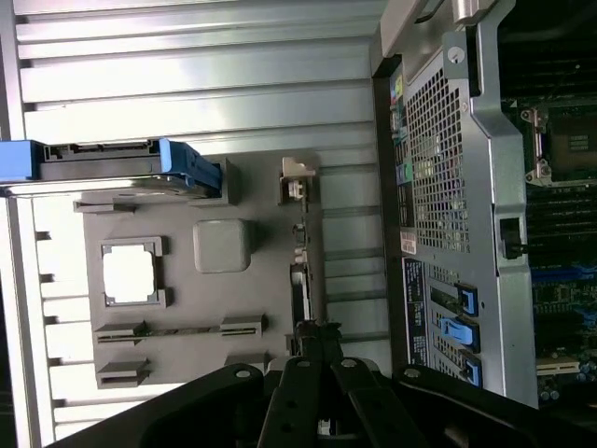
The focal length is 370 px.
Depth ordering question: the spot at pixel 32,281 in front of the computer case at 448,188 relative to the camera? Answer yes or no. No
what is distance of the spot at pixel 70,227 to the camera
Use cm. 34.5 centimeters from the camera.
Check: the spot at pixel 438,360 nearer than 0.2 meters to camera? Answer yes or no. No
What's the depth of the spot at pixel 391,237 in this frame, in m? Maybe 0.328 meters.
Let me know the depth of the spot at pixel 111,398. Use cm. 35.0 centimeters from the camera.
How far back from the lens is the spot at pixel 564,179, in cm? About 32.6 centimeters from the camera.
